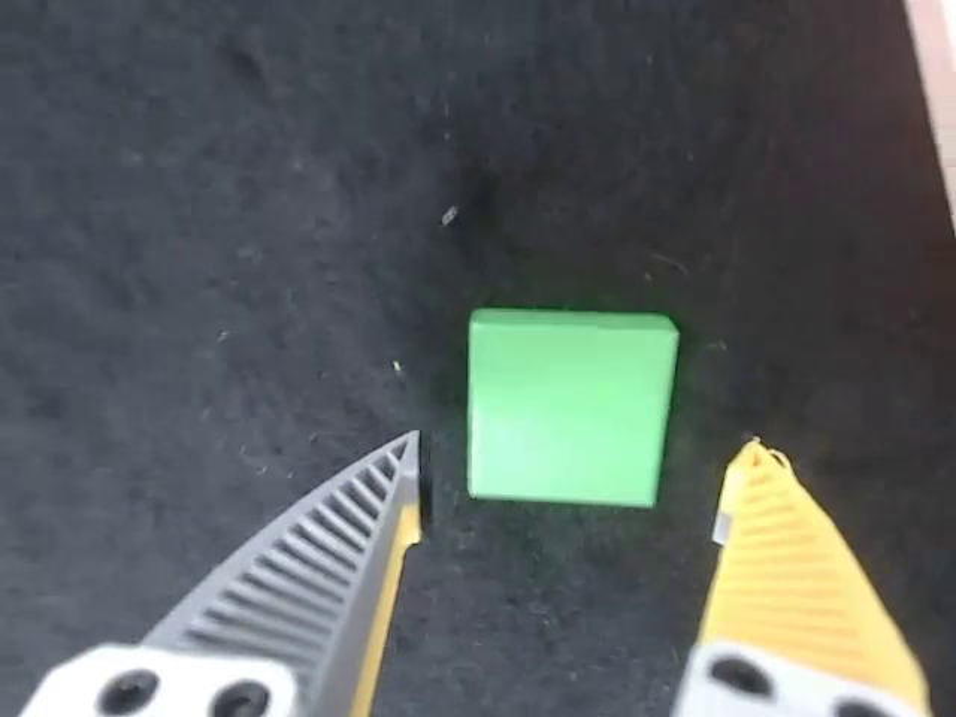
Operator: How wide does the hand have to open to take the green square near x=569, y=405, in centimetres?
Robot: 3.6
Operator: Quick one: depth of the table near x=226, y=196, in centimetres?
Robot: 12.4
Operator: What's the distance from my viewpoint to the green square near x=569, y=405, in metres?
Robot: 0.121
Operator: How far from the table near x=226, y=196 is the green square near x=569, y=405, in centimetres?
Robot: 7.3
